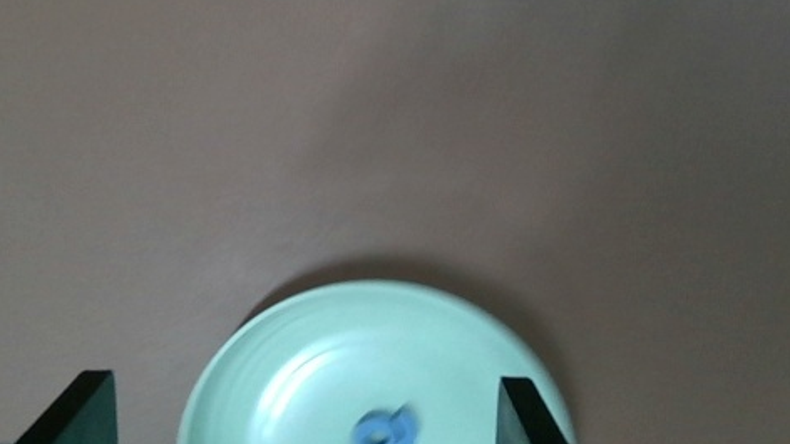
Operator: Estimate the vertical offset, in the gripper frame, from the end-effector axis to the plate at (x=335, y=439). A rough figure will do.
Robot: Go 4 inches down.
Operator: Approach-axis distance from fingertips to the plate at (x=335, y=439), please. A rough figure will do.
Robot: 7 inches from the fingertips.
